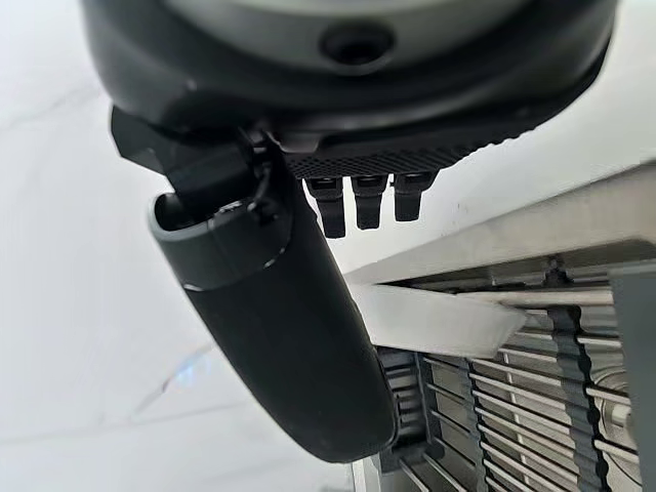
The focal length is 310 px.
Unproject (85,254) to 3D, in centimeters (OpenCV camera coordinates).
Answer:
(-36.7, -0.2, 46.6)

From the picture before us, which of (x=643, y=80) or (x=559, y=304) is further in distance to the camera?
(x=559, y=304)

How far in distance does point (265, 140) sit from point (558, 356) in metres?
0.219

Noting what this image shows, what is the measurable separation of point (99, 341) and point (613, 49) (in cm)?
58.7

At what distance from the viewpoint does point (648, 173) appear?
93 millimetres

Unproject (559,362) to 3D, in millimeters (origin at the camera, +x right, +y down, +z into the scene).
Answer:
(143, 65, 189)

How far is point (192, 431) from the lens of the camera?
1.497 feet

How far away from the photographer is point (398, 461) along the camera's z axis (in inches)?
13.11

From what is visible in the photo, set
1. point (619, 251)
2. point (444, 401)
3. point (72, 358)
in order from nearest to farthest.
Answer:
point (619, 251), point (444, 401), point (72, 358)

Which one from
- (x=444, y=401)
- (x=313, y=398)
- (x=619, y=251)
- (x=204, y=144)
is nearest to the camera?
(x=204, y=144)

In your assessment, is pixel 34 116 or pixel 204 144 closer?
pixel 204 144

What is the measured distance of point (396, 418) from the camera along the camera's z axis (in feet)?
0.289

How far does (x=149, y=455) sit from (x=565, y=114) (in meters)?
0.586

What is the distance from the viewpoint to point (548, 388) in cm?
20.2

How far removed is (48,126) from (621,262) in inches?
27.61

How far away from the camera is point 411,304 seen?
0.601 ft

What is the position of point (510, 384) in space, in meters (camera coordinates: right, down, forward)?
(0.142, 0.099, 0.237)

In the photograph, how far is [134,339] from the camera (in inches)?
18.12

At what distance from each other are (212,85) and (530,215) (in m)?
0.141

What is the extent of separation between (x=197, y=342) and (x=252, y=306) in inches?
18.43

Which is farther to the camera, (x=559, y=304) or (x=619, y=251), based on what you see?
(x=559, y=304)

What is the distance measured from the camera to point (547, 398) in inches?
8.05

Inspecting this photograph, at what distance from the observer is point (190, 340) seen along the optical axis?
473 millimetres
